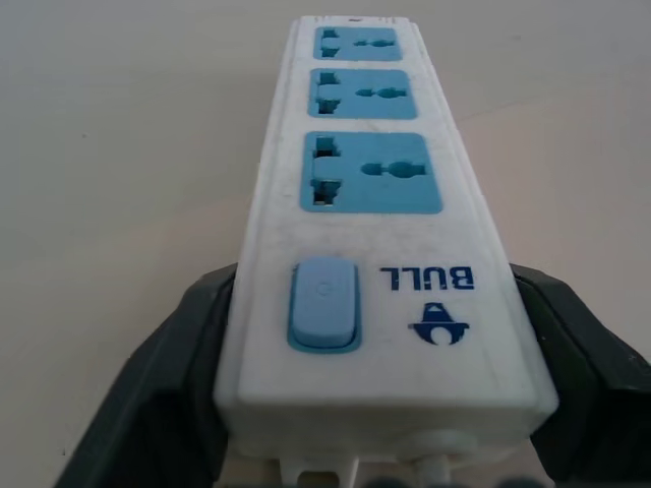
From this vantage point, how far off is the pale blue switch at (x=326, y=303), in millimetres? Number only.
67
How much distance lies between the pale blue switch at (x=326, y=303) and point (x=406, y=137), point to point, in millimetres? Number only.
57
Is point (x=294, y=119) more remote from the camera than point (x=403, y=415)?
Yes.
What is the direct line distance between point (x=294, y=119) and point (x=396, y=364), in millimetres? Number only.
74
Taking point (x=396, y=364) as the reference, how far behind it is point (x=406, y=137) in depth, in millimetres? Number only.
41
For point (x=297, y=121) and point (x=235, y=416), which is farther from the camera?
point (x=297, y=121)
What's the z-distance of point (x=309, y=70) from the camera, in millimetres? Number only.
130
